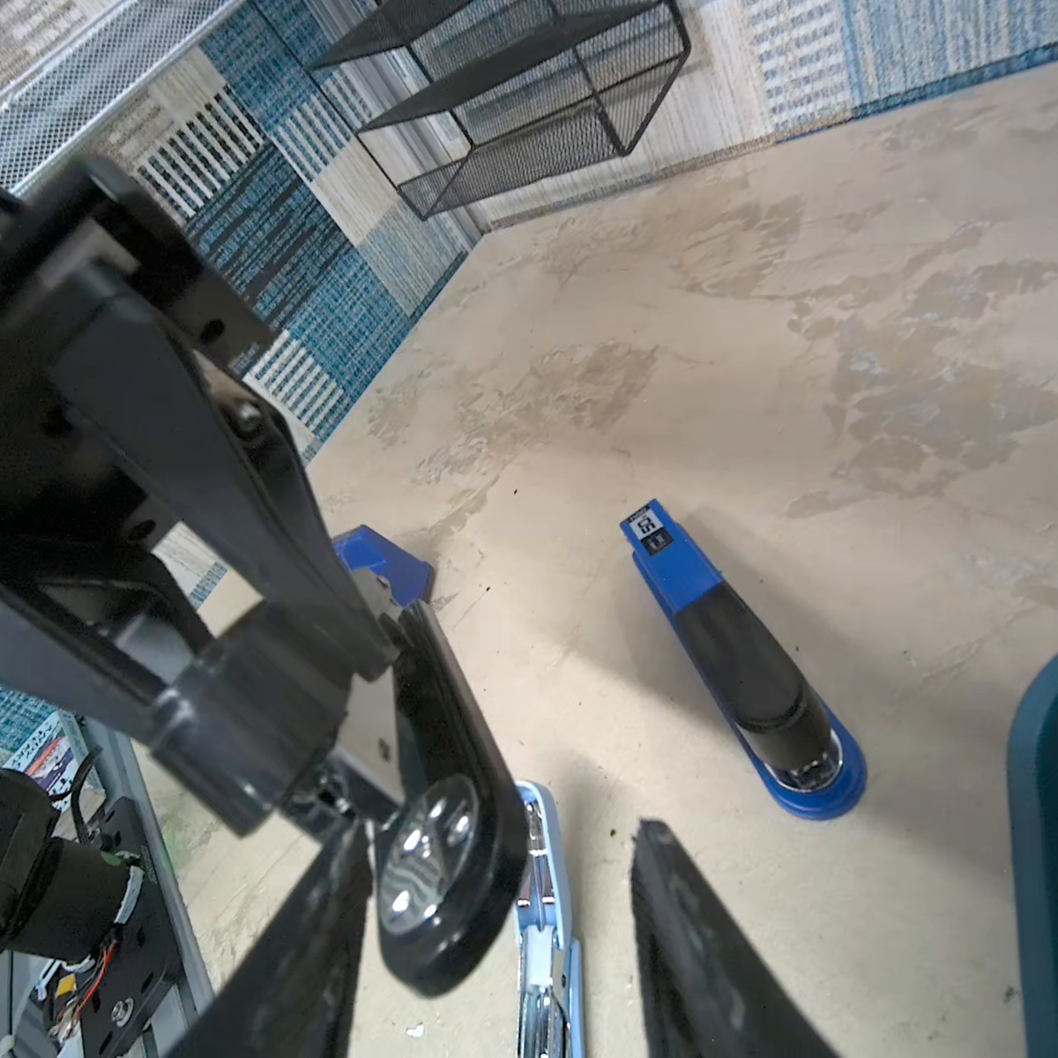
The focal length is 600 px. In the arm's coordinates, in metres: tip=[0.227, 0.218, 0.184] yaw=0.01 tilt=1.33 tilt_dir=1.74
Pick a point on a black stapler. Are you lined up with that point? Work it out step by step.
Black stapler: at (450, 860)
Spot straight below the gripper: (790, 1029)
Offset right in the picture ≈ -0.014 m
Offset up in the picture ≈ 0.005 m
Picture right, in the arm's axes = (cos(yaw), sin(yaw)) = (cos(0.01), sin(0.01)) = (1.000, 0.010)
Picture up, in the arm's axes = (-sin(yaw), cos(yaw)) = (-0.010, 1.000)
Move = offset right × picture right + offset up × picture up = -0.014 × (1.000, 0.010) + 0.005 × (-0.010, 1.000) = (-0.014, 0.005) m
New position = tip + move = (0.227, 0.218) + (-0.014, 0.005) = (0.213, 0.223) m
Length of the move = √((-0.014)² + 0.005²) = 0.015 m
Lined up (within 0.02 m)? 0.015 < 0.02, so yes
